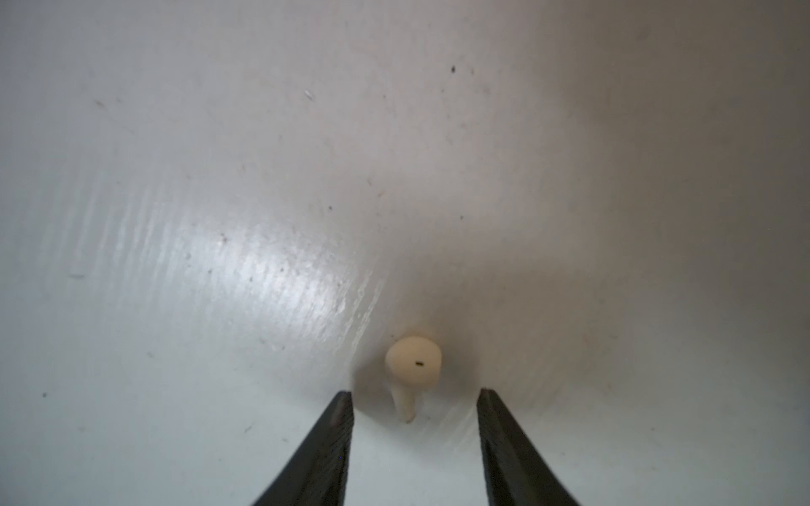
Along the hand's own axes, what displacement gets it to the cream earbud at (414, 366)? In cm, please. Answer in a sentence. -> The TCP reaches the cream earbud at (414, 366) after a tool-frame translation of 0 cm to the right, 1 cm up and 1 cm forward.
